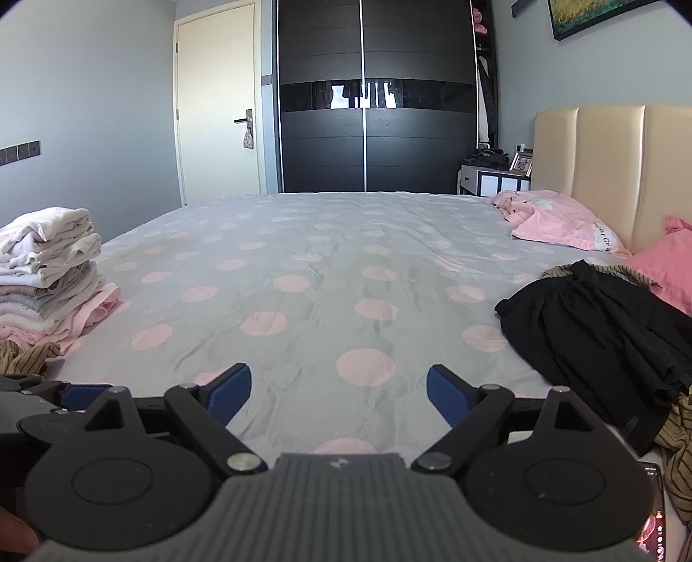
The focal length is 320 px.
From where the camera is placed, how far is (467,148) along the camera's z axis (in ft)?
7.20

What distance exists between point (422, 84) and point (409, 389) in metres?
2.45

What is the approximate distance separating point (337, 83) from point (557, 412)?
8.594 feet

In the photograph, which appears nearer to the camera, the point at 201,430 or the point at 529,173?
the point at 201,430

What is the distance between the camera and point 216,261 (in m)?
0.73

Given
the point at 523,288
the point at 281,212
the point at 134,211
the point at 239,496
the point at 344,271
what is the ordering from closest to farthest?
1. the point at 239,496
2. the point at 523,288
3. the point at 344,271
4. the point at 281,212
5. the point at 134,211

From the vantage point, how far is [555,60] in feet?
3.54

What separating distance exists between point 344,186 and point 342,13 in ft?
4.85

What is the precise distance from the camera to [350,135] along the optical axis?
2.29m

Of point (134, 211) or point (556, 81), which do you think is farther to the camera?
point (134, 211)

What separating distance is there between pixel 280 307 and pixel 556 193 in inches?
51.40

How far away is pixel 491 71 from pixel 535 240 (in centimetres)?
200.7

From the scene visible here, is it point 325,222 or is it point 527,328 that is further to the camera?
point 325,222

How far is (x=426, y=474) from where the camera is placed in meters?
0.05

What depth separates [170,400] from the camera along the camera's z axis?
77 mm

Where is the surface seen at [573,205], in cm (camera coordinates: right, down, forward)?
(90.8, -33.6, 99.9)

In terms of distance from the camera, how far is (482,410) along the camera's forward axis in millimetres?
76

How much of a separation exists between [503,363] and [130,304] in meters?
0.64

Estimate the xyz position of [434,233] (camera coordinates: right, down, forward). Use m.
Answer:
(0.268, -0.168, 0.905)

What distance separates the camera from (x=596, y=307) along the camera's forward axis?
0.42 meters

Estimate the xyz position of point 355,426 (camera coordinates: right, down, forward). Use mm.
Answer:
(13, 133, 299)

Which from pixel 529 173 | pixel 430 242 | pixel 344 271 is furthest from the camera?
pixel 529 173

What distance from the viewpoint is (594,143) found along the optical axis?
0.88 m
